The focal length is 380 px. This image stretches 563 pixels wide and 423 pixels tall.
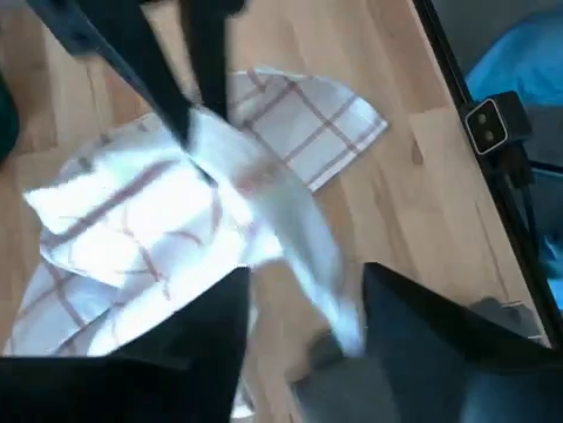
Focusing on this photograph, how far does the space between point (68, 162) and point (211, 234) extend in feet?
0.530

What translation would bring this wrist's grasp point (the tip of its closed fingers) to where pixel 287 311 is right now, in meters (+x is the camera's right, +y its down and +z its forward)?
(-0.003, 0.071, 0.233)

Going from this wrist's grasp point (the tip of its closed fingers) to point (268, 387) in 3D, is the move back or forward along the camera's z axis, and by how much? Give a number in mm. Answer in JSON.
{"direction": "forward", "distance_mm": 218}

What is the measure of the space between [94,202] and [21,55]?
0.626 feet

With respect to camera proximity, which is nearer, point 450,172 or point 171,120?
point 171,120

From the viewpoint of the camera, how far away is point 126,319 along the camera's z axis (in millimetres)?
329

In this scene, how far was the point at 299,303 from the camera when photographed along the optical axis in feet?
1.132

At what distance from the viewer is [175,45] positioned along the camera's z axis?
15.88 inches

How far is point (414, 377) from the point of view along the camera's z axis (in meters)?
0.077

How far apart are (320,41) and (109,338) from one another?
0.360 m

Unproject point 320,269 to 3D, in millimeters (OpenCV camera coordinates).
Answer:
(13, 20, 130)

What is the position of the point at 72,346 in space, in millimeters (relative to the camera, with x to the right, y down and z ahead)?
(-183, 118, 327)

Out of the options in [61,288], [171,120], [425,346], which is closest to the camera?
[425,346]

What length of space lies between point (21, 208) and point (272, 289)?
25.3 centimetres

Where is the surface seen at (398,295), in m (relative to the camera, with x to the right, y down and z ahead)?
(0.026, 0.018, 0.083)

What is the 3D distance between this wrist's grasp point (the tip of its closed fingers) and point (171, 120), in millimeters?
68

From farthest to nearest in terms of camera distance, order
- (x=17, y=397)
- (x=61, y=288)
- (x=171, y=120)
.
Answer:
1. (x=61, y=288)
2. (x=171, y=120)
3. (x=17, y=397)

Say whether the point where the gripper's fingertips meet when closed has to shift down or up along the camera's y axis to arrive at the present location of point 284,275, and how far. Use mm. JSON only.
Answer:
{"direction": "down", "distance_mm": 39}

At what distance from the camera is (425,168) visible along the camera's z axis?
1.244 ft

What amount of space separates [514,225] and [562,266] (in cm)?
43.1

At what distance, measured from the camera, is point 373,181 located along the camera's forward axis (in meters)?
0.374

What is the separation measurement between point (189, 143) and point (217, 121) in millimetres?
12

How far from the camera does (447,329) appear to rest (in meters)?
0.067

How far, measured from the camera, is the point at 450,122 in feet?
1.286

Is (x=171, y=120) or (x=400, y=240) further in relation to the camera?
(x=400, y=240)

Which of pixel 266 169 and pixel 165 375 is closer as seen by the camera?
pixel 165 375

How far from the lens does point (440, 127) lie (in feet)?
1.280
